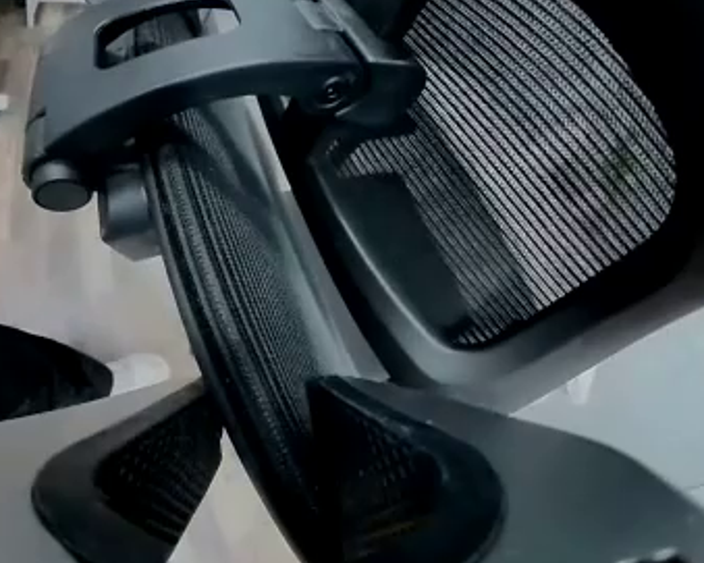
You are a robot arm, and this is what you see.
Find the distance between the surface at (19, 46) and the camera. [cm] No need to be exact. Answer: 57cm
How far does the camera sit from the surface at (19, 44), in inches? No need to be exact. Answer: 23in
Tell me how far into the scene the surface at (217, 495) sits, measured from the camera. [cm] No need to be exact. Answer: 71cm
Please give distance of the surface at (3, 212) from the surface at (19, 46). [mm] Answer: 856mm
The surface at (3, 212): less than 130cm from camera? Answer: yep
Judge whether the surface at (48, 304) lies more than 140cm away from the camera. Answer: nope
